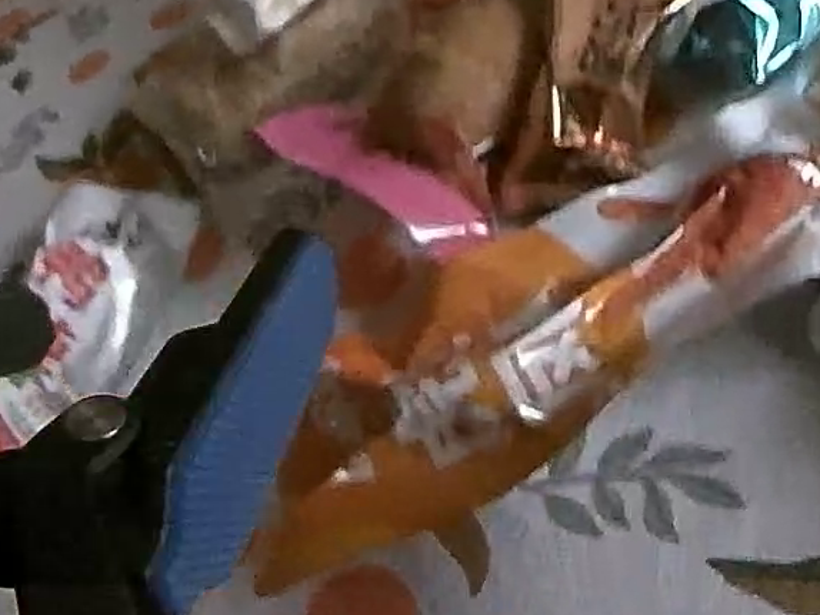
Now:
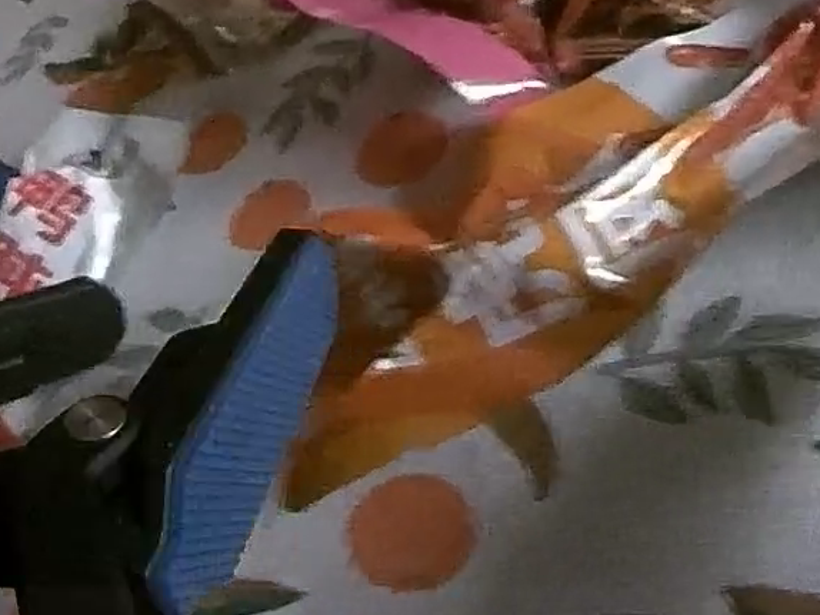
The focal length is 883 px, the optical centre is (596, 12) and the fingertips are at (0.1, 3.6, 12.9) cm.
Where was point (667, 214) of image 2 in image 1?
[587, 361]
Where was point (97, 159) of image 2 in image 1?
[113, 232]
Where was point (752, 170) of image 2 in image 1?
[665, 323]
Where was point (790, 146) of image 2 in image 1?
[701, 302]
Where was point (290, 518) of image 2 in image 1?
[259, 602]
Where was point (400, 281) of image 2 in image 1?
[358, 402]
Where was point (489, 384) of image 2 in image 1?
[430, 499]
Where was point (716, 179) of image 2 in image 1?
[634, 329]
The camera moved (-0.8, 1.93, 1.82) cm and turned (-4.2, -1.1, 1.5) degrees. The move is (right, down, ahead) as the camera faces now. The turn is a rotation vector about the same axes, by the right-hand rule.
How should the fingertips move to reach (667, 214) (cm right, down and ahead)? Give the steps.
Same point in image 1: (587, 361)
Lens distortion: too large to triangulate
Estimated depth ≈ 13.1 cm
Right of the camera = (x - centre x) · depth / focal length = (667 - 596) · 13.1 / 883 = 1.1 cm
Down from the camera = (y - centre y) · depth / focal length = (214 - 12) · 13.1 / 883 = 3.0 cm
From the fingertips = (right, down, depth) - fingertips = (1.1, 3.0, 13.1) - (0.1, 3.6, 12.9) = (1.0, -0.6, 0.2) cm
Would the fingertips close on that exact spot? yes
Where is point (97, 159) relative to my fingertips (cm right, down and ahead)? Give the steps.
Same point in image 1: (113, 232)
Lens distortion: too large to triangulate
Estimated depth ≈ 18.1 cm
Right of the camera ≈ -11.7 cm
Down from the camera ≈ 3.4 cm
From the fingertips = (right, down, depth) - fingertips = (-11.7, 3.4, 18.1) - (0.1, 3.6, 12.9) = (-11.8, -0.2, 5.2) cm
Would the fingertips close on that exact spot? no
